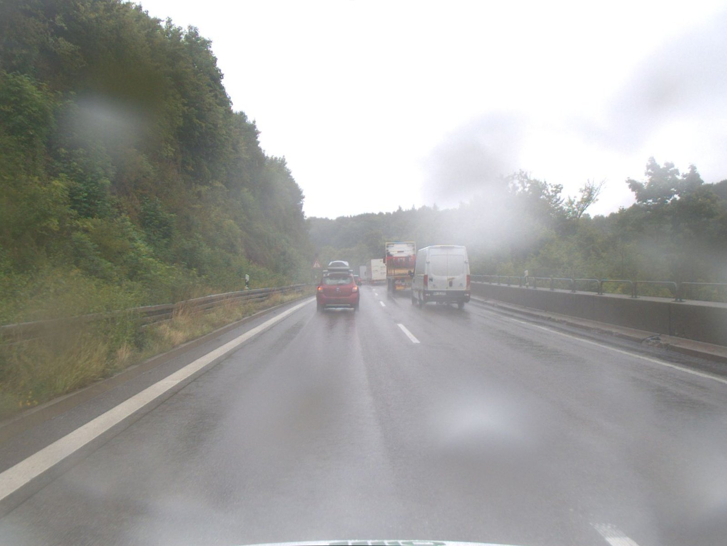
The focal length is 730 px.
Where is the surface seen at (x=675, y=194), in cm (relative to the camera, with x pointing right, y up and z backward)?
(1633, 389, -3874)

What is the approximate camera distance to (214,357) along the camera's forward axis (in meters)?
13.5

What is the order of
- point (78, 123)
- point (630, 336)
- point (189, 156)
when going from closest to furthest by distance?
point (630, 336) < point (78, 123) < point (189, 156)

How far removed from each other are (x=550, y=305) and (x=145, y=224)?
16.8m

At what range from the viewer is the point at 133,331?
12497 millimetres

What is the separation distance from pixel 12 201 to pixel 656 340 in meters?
16.4

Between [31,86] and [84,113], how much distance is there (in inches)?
180

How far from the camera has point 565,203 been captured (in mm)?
71411

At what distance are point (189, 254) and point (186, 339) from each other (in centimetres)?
1890

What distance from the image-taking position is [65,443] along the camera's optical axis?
6.47 meters

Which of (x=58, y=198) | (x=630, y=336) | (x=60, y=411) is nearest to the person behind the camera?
(x=60, y=411)

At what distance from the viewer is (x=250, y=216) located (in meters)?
75.6

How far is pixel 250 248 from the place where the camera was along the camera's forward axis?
7238 cm

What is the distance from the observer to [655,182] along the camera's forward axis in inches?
1441

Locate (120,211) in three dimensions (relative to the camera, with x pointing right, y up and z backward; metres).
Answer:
(-9.70, 2.34, -29.00)

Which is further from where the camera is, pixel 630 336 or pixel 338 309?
pixel 338 309

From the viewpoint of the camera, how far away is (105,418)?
771cm

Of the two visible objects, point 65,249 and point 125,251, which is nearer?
point 65,249

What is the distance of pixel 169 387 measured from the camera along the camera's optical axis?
9788 millimetres

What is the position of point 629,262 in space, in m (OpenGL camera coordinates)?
(16.40, 0.63, -45.69)

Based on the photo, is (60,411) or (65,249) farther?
(65,249)

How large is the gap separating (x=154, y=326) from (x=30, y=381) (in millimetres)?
5798

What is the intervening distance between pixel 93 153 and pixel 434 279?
545 inches
